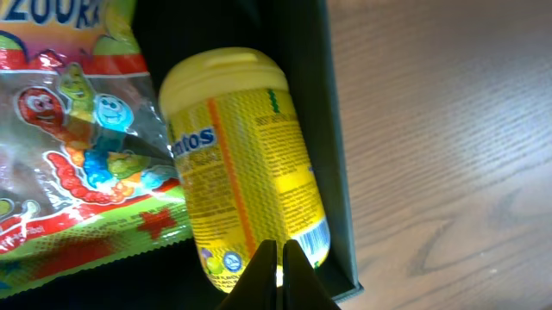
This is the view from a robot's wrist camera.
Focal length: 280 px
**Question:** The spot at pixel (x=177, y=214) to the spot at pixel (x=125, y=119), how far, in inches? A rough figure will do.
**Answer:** 2 in

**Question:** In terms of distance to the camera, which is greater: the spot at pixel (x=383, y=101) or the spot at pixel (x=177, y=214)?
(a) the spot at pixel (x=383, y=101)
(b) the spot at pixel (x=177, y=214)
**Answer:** (a) the spot at pixel (x=383, y=101)

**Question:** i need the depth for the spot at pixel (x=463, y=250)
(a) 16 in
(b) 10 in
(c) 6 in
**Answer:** (b) 10 in

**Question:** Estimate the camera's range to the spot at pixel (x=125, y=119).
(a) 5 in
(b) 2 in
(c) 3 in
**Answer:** (a) 5 in

